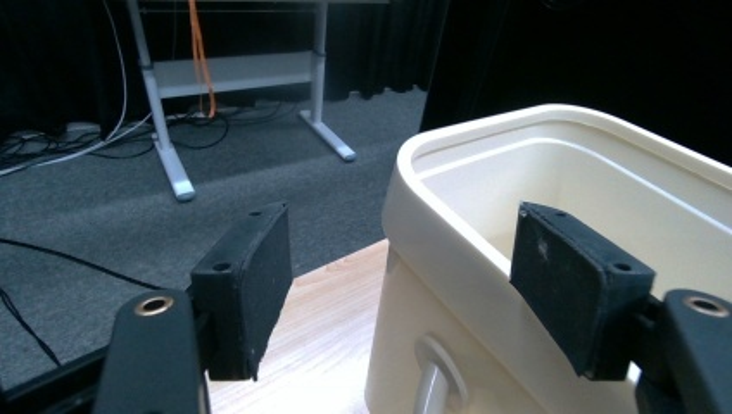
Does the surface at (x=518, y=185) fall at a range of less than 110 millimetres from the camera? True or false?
false
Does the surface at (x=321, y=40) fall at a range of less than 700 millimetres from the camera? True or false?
false
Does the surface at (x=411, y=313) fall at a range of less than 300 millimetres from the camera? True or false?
true
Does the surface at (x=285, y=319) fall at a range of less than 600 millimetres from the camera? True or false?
true
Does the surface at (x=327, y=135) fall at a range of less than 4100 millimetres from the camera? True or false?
true
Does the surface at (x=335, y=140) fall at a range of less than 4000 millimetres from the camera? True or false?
true
